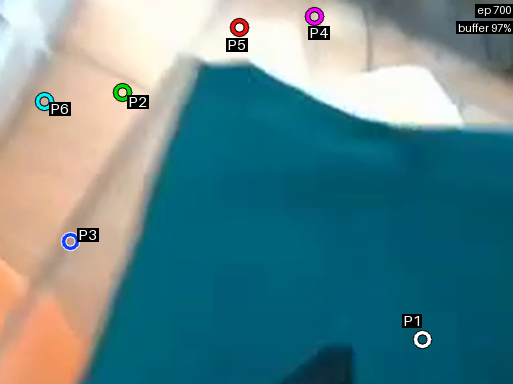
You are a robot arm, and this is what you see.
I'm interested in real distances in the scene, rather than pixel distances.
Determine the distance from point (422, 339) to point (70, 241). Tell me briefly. Straight line: 128 millimetres.
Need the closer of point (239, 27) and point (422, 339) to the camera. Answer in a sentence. That would be point (422, 339).
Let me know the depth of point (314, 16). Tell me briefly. Maybe 269 millimetres.
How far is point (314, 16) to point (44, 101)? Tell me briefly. Approximately 99 millimetres.
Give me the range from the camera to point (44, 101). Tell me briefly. Estimated at 269 millimetres.
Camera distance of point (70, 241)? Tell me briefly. Depth: 248 millimetres.
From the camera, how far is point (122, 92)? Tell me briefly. Looks like 267 millimetres.
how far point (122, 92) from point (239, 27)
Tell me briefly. Looks like 48 millimetres.
